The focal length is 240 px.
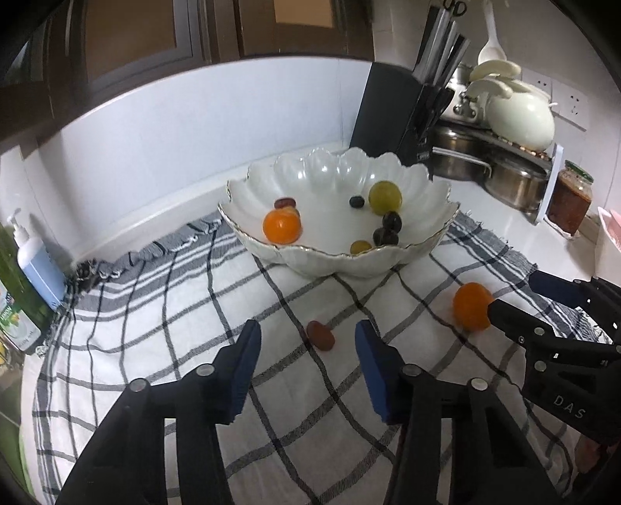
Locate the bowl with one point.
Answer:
(341, 248)

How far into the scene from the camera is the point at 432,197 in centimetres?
26.9

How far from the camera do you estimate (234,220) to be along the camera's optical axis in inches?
9.58

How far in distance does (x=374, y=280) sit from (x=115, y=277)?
346mm

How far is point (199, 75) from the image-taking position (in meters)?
0.241

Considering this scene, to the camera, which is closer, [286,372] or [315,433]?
[315,433]

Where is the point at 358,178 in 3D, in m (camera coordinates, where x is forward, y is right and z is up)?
(0.361, 0.081, 0.138)

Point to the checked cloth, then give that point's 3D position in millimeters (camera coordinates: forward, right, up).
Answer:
[155,310], at (225, -172, -52)

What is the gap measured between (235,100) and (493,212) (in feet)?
1.571

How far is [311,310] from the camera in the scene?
0.216 m

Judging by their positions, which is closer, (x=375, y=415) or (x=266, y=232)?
(x=375, y=415)

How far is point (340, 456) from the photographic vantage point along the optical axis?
119 mm

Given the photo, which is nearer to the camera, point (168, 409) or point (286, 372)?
point (168, 409)

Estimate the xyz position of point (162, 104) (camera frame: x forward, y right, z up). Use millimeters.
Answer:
(237, -208, 228)

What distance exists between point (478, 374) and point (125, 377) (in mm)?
320

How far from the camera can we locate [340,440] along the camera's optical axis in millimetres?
128

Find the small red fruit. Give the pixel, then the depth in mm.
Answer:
(320, 335), 185 mm

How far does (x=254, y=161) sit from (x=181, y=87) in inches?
7.33

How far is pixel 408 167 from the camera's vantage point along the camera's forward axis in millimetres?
315

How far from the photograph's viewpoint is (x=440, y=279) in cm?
22.7
